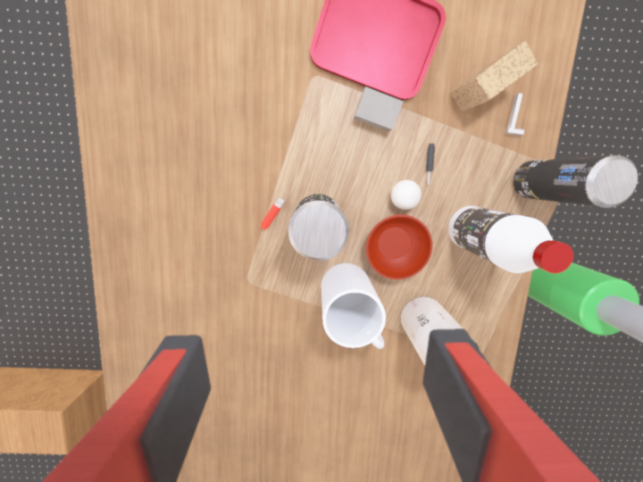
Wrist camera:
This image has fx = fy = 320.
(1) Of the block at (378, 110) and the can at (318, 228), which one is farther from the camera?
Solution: Looks like the block.
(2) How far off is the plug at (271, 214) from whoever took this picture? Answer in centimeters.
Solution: 45.0 centimeters or so.
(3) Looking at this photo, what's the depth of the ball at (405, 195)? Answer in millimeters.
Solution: 420 millimeters, roughly.
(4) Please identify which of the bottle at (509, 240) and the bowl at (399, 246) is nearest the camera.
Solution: The bottle is nearer.
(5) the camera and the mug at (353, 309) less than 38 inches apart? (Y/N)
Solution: Y.
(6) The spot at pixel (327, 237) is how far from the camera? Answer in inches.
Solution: That's 13.6 inches.
